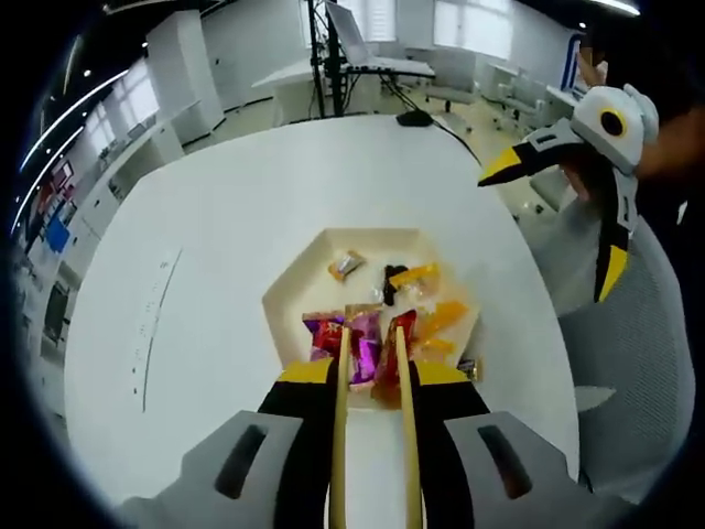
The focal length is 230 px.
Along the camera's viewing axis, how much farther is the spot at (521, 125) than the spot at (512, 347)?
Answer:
78.1 in
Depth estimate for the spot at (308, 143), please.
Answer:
19.0 in
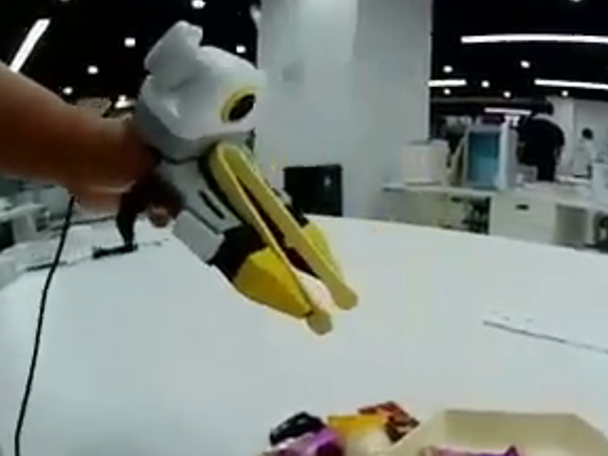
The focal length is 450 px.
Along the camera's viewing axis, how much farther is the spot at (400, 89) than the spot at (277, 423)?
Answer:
116.5 in
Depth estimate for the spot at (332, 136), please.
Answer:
122.0 in
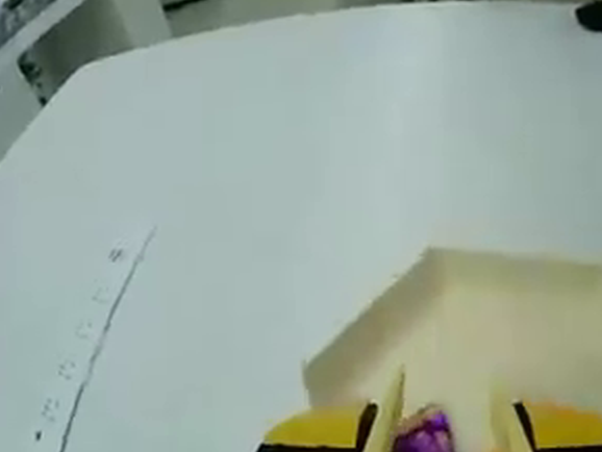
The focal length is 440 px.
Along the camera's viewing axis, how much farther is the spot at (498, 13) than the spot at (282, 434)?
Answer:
16.6 in
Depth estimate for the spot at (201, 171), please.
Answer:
18.5 in
